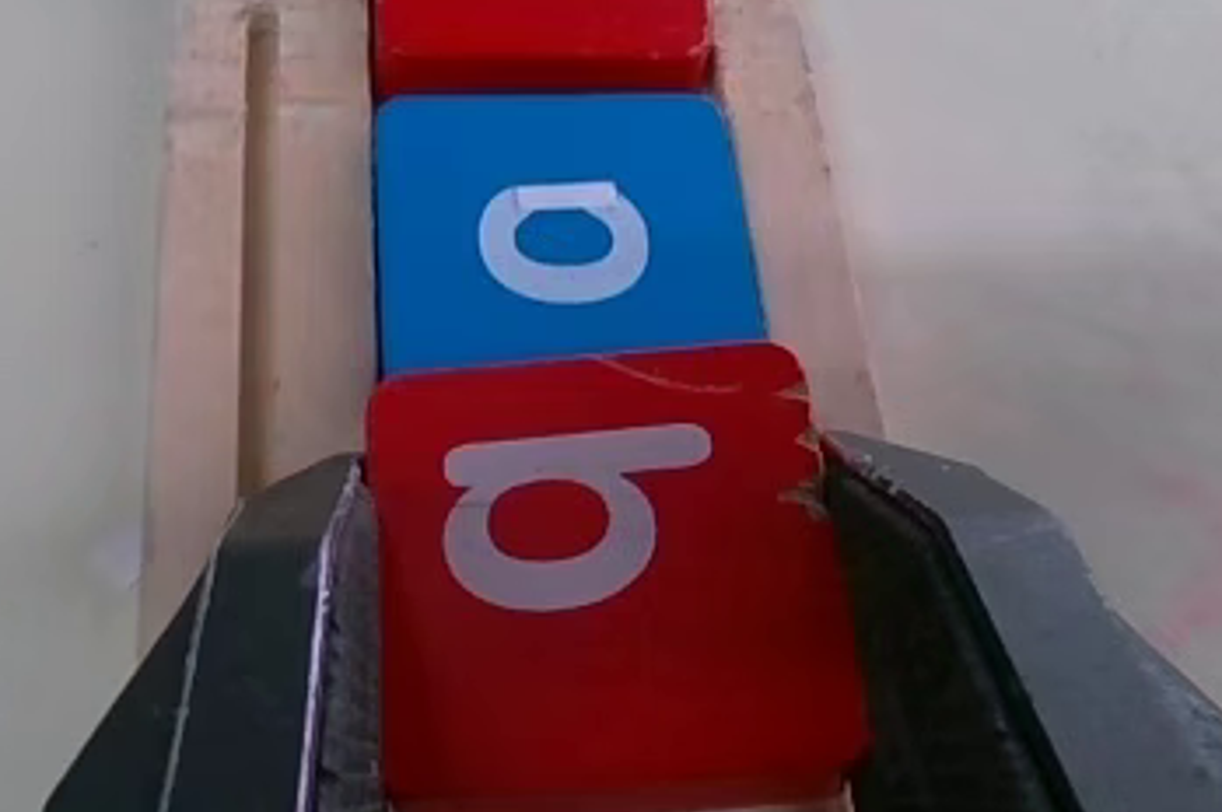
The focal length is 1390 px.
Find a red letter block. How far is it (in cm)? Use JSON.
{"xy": [614, 582], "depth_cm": 9.1}
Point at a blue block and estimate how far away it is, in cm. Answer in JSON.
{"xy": [551, 225], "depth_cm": 11.7}
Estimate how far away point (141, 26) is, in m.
0.137
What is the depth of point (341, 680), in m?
0.075
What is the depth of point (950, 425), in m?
0.117
